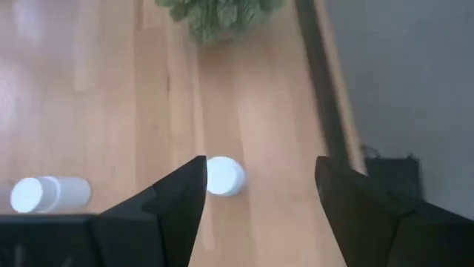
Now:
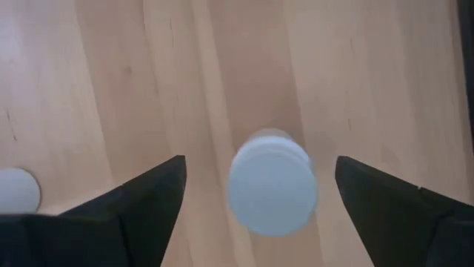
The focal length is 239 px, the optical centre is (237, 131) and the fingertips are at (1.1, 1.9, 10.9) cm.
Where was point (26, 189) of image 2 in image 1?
[85, 189]
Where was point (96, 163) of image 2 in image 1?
[128, 178]
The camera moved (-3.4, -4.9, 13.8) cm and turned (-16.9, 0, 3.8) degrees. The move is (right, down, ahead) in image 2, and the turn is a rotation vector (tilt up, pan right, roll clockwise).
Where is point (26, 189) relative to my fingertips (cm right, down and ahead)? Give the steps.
Match in image 1: (85, 189)
Lens distortion: small
With the camera's turn undone = (85, 189) rotated by (16.9, 0, -3.8) degrees = (92, 127)
Shift in x = 92 - 26 = 66 px
Pixels from centre = 92 - 237 = -145 px
Depth = (focal length · move right - pixels from centre · move ahead) / shift = (239 · (-3.4) - (-145) · 13.8) / 66 = (-812.6 - (-2001)) / 66 = 1188.4 / 66 = 18.0 cm
Right of the camera ≈ -16.1 cm
Down from the camera ≈ 4.4 cm
From the fingertips = (right, down, depth) - fingertips = (-16.1, 4.4, 18.0) - (1.1, 1.9, 10.9) = (-17.2, 2.5, 7.1) cm
Would the fingertips close on that exact spot? no
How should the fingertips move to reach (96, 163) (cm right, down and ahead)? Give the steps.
Match in image 1: (128, 178)
Lens distortion: small
With the camera's turn undone = (128, 178) rotated by (16.9, 0, -3.8) degrees = (131, 114)
Shift in y = 114 - 163 = -49 px
Pixels from centre = 114 - 131 = -17 px
Depth = (focal length · move down - pixels from centre · move ahead) / shift = (239 · (-4.9) - (-17) · 13.8) / (-49) = (-1171.1 - (-234.6)) / (-49) = -936.5 / (-49) = 19.1 cm
Right of the camera = (x - centre x) · depth / focal length = (96 - 237) · 19.1 / 239 = -11.3 cm
Down from the camera = (y - centre y) · depth / focal length = (163 - 131) · 19.1 / 239 = 2.6 cm
From the fingertips = (right, down, depth) - fingertips = (-11.3, 2.6, 19.1) - (1.1, 1.9, 10.9) = (-12.4, 0.7, 8.2) cm
Would the fingertips close on that exact spot? no
